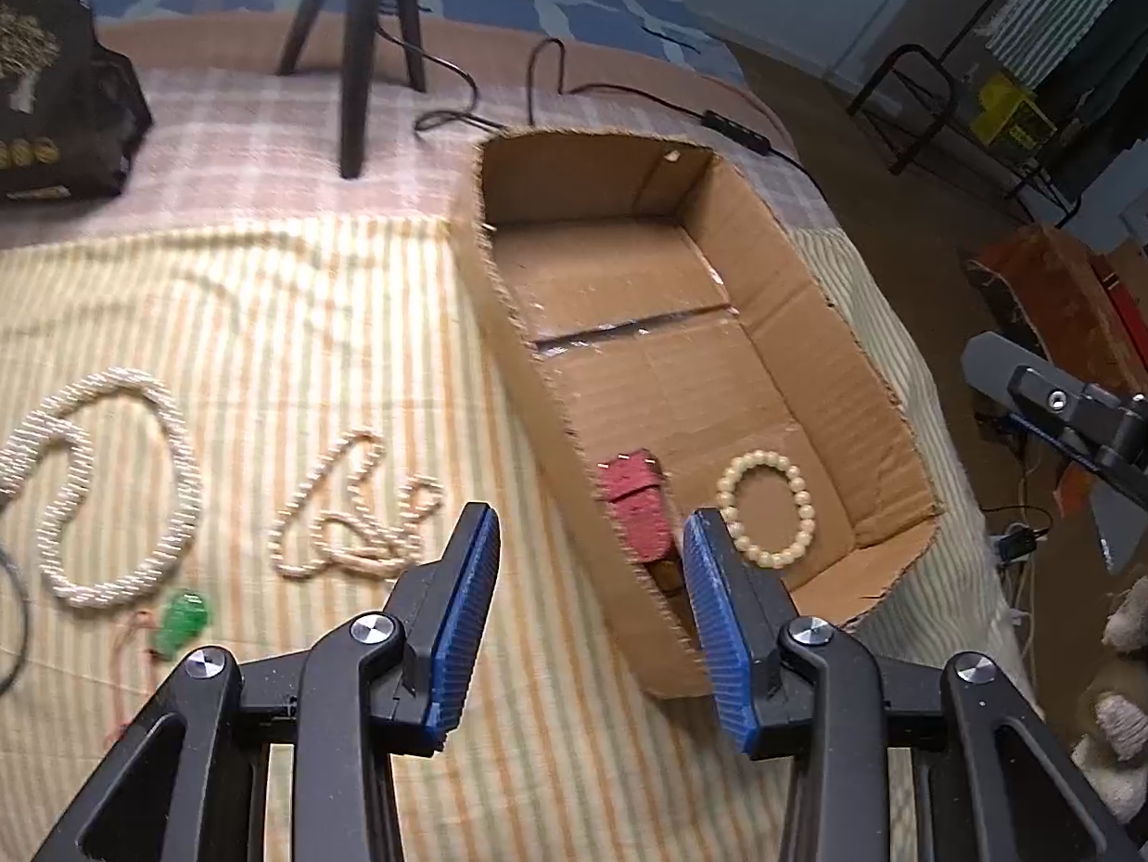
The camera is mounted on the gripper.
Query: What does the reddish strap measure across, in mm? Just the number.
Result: 19
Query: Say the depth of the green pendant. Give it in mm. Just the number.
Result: 157
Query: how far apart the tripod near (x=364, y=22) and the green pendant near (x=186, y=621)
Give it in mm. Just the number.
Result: 301
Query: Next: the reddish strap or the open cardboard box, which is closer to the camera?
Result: reddish strap
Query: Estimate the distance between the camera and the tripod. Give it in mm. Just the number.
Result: 254
